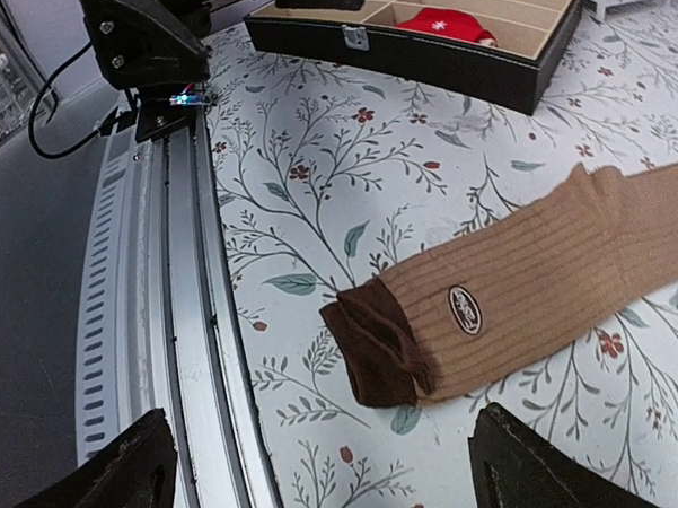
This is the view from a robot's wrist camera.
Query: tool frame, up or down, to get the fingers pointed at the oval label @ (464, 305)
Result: You'd move down.
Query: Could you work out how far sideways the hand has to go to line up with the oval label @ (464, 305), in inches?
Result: Around 2.8 inches to the right.
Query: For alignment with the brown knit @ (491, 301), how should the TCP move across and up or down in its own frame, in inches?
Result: It's 3.4 inches to the right and 0.8 inches down in the gripper's frame.
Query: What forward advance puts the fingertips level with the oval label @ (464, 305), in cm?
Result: About 8.8 centimeters.
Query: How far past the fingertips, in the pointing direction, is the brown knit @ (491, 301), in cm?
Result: Estimated 8.7 centimeters.
